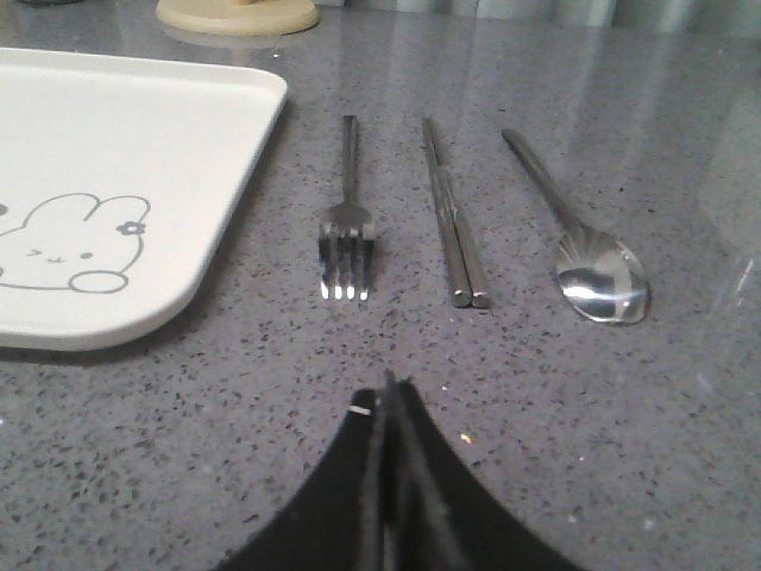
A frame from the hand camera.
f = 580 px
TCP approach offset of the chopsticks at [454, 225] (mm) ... 157
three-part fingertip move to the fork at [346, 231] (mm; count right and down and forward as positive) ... -17, -2, 134
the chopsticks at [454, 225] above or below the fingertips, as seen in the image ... above
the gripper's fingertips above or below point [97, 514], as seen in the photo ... above
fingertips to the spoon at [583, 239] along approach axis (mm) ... 154
